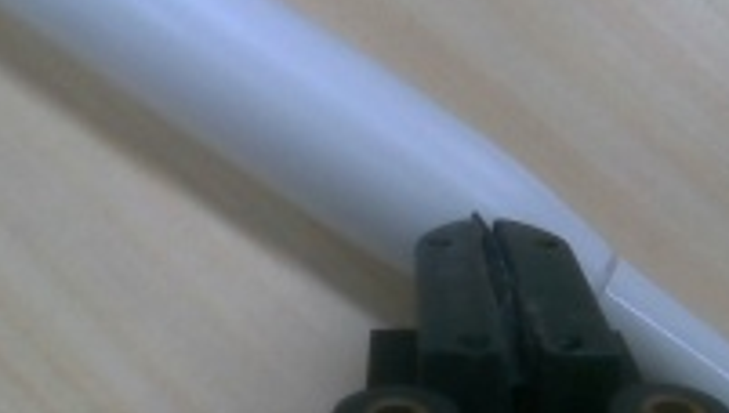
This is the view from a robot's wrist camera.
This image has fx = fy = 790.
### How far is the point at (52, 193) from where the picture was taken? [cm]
12.9 cm

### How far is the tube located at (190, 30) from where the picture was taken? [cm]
12.3 cm

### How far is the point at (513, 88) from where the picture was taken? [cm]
14.7 cm

